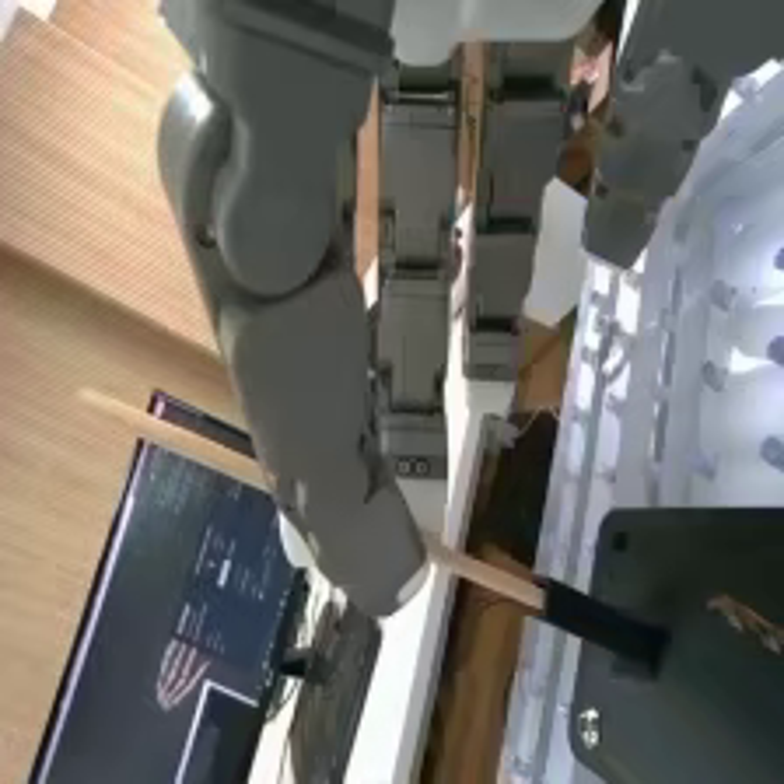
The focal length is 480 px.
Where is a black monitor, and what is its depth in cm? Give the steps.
Pixel: (194, 610)
Edge pixels: (84, 610), (277, 673)
Size in pixels = sqrt((277 - 84)^2 + (673 - 610)^2) = 203 px
True size: about 32.5 cm
Distance = focal length * true size / size in pixels = 480 * 32.5 / 203 = 76.8 cm
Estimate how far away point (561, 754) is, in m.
0.20
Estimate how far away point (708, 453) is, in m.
0.18
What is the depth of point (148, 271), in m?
2.32
